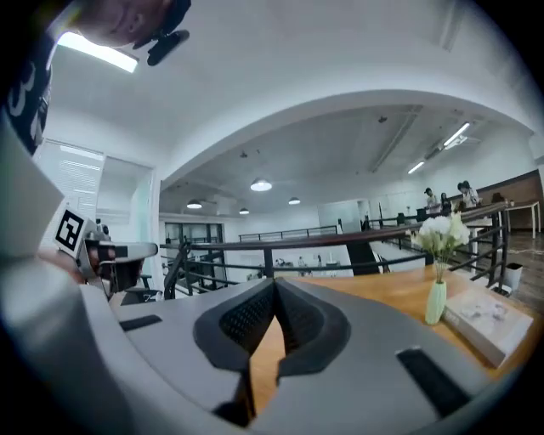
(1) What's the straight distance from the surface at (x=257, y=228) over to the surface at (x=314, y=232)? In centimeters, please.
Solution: about 329.5 centimeters
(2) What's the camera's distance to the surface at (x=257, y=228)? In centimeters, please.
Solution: about 763.9 centimeters
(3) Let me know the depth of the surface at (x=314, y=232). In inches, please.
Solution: about 258.5 inches
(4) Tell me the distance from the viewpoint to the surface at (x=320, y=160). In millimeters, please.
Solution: about 4301 millimeters
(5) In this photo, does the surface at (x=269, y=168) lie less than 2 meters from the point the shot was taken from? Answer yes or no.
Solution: no
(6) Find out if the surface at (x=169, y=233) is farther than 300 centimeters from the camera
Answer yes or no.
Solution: yes
